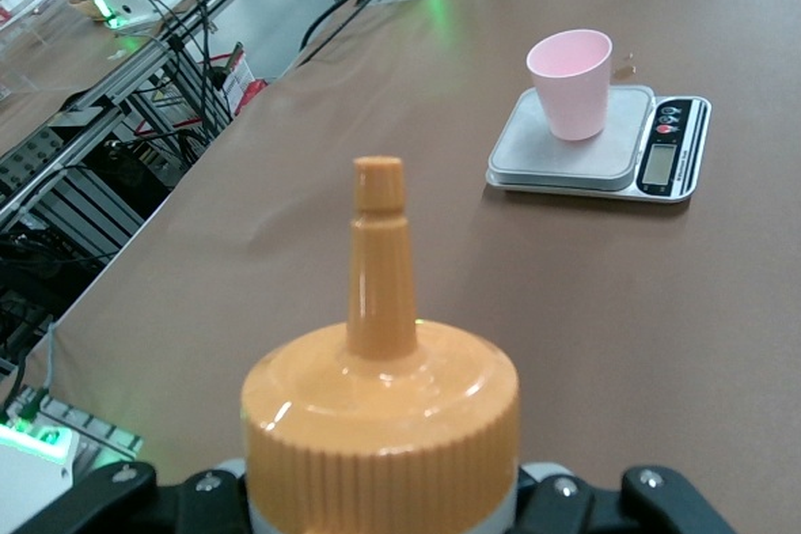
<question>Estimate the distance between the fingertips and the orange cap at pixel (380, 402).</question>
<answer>0.09 m</answer>
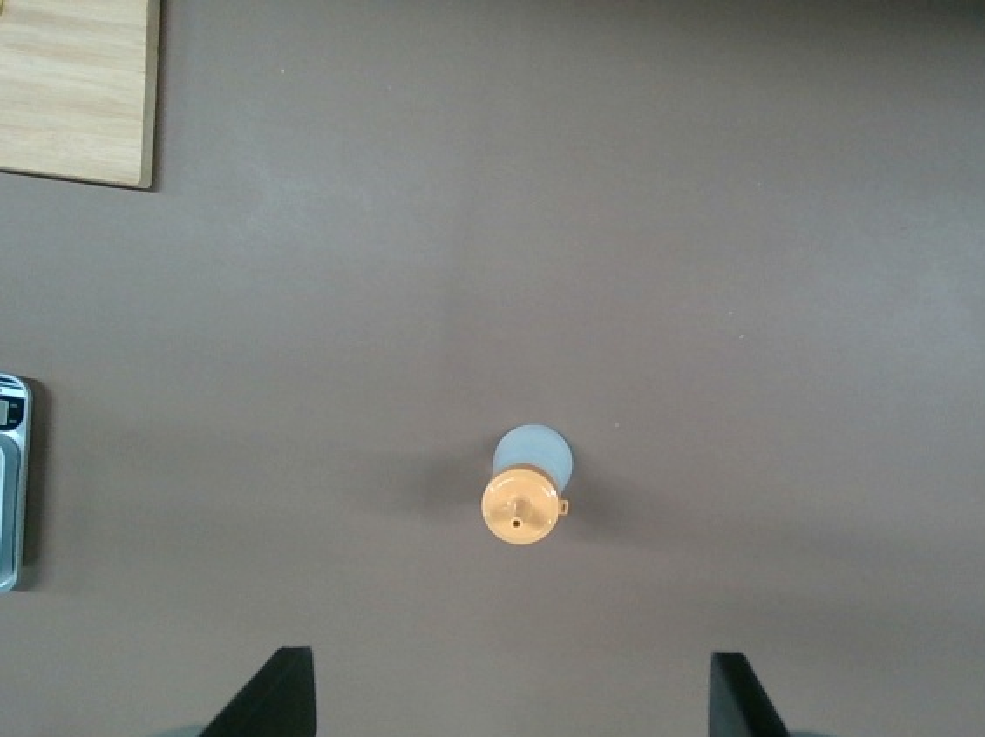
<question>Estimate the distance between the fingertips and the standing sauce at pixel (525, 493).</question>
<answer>0.29 m</answer>
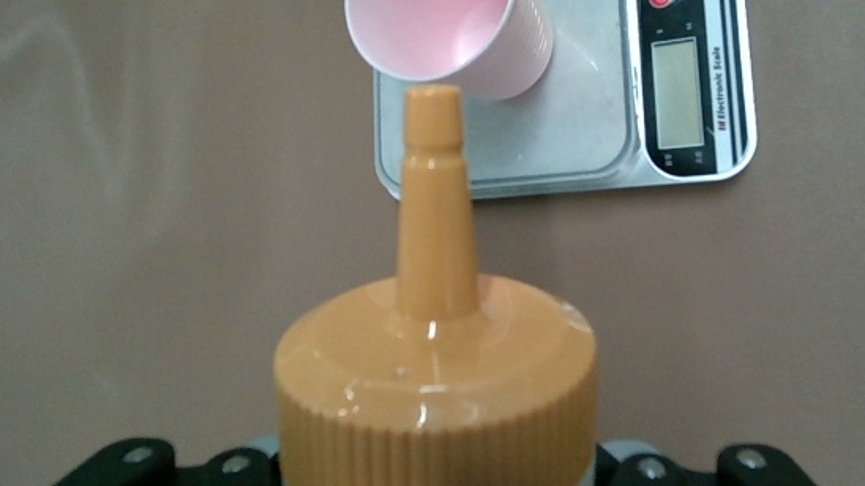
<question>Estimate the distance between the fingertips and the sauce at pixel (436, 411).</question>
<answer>0.09 m</answer>
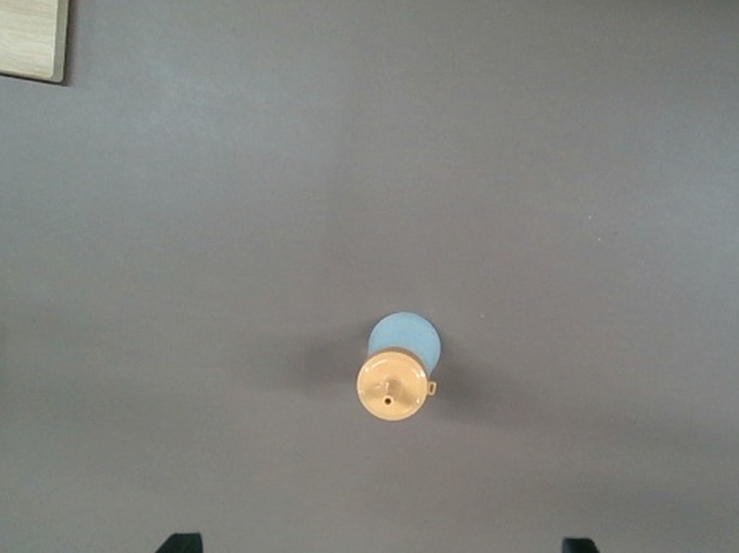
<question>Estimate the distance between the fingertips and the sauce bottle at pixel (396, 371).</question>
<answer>0.29 m</answer>
